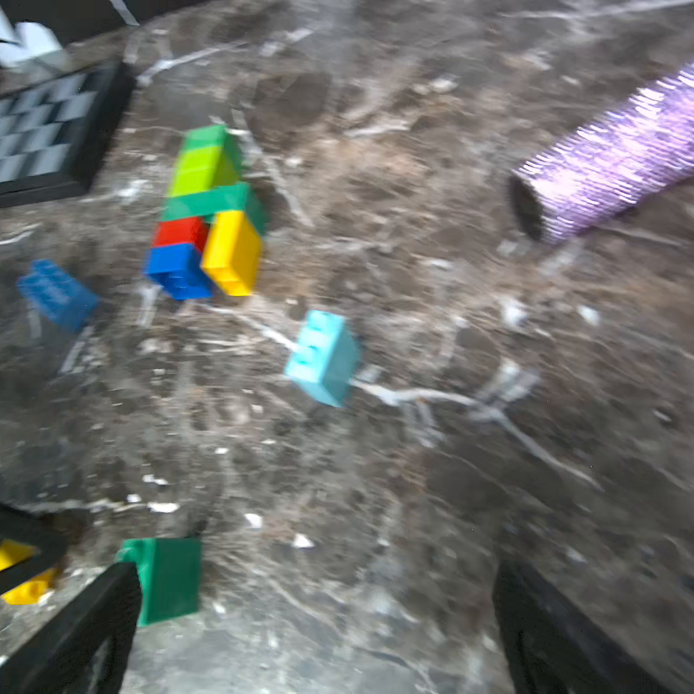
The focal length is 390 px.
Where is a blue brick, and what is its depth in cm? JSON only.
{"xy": [175, 270], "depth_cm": 24.5}
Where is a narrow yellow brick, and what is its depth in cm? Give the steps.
Position in the image: (233, 249)
Endpoints: (205, 248), (260, 257)
Apparent span = sqrt((260 - 205)^2 + (257 - 248)^2) = 56 px
Physical span: about 3.6 cm
Distance from the camera = focal length * physical span / apparent span = 390 * 3.6 / 56 = 25.1 cm
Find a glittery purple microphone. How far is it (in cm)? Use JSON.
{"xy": [619, 143], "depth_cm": 16.4}
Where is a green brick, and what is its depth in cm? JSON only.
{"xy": [168, 560], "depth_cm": 17.8}
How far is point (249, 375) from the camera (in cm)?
23.2
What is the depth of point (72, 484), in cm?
25.0
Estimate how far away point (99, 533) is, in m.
0.229
